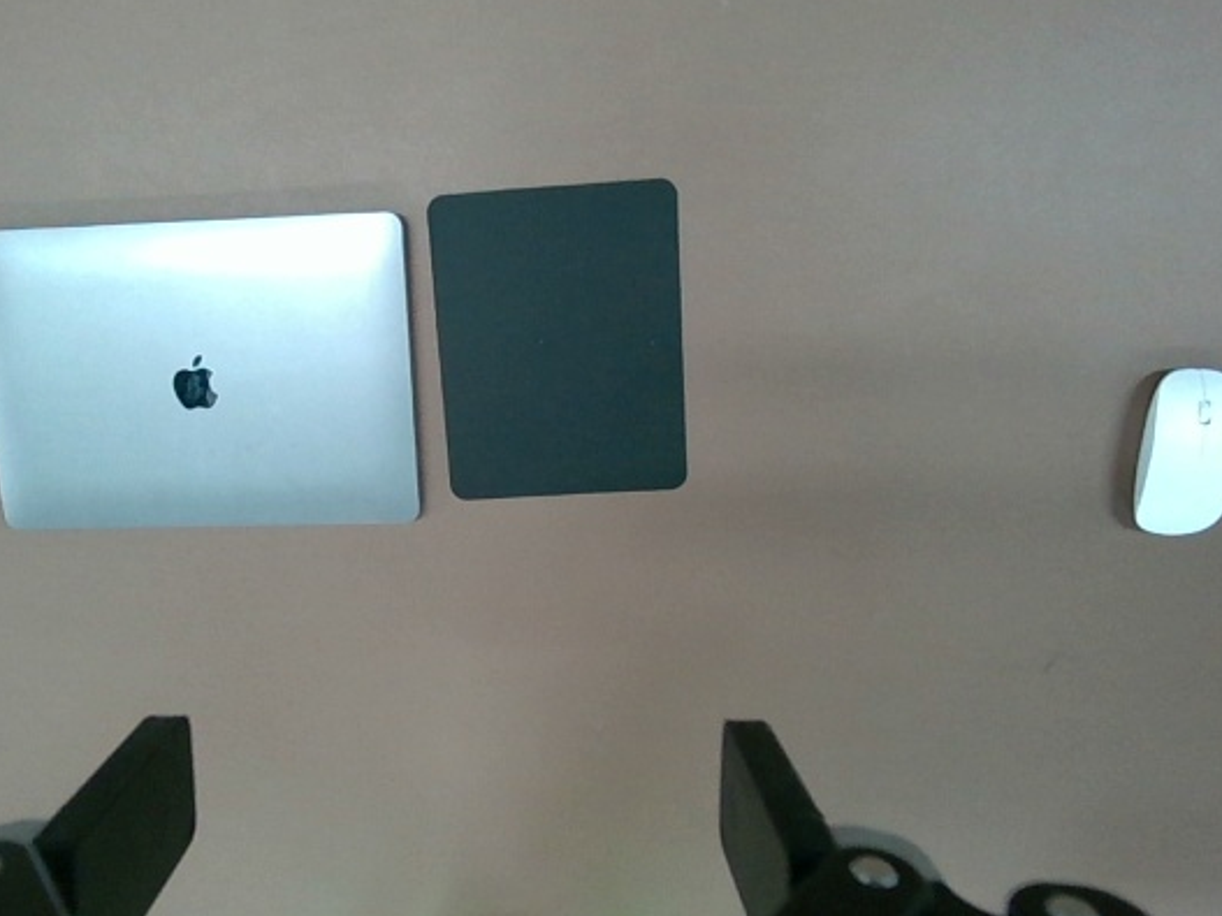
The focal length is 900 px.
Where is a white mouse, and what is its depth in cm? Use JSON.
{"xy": [1197, 418], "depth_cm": 57.5}
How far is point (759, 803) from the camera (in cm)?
12.6
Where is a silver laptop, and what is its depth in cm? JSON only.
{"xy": [193, 372], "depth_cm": 61.8}
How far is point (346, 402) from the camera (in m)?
0.62
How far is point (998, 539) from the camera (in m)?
0.62
